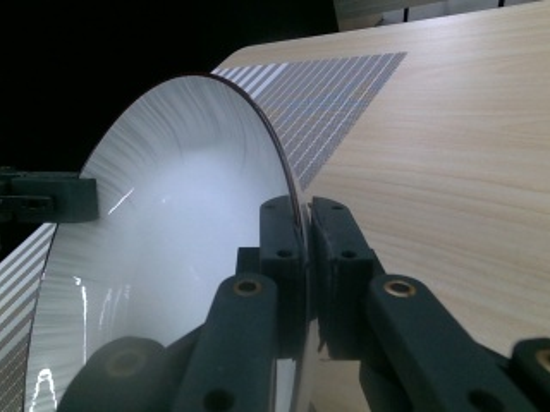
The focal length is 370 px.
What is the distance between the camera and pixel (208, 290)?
approximately 6.5 in
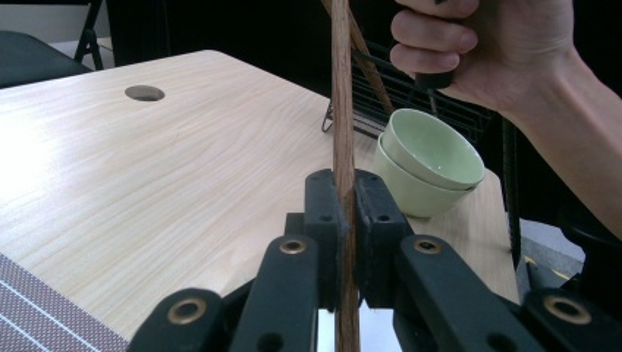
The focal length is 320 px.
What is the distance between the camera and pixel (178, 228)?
approximately 10.7 in
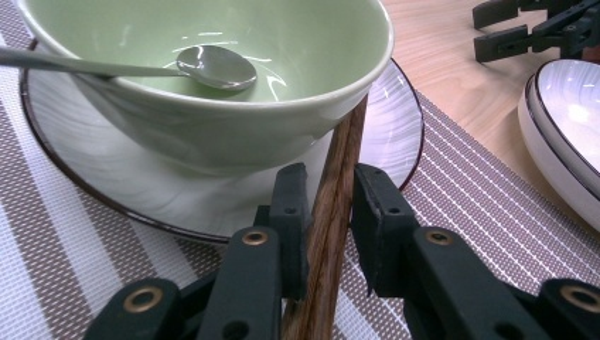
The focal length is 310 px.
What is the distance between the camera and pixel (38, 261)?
approximately 4.3 in
